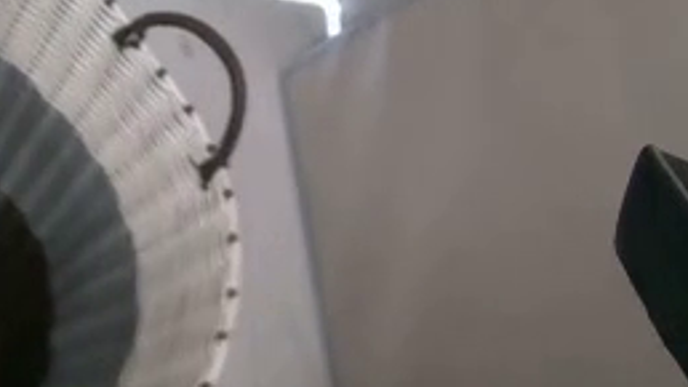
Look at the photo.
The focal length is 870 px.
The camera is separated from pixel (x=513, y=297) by 1.21 meters.
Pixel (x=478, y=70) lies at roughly 1.35 meters from the camera.
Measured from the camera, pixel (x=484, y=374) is 1.21 meters away.
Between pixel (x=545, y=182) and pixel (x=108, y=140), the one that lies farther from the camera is pixel (x=545, y=182).
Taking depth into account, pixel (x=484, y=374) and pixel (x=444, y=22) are 0.57 meters apart.
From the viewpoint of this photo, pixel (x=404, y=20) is 1.48 meters away.
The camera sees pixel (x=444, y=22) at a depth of 1.42 meters.
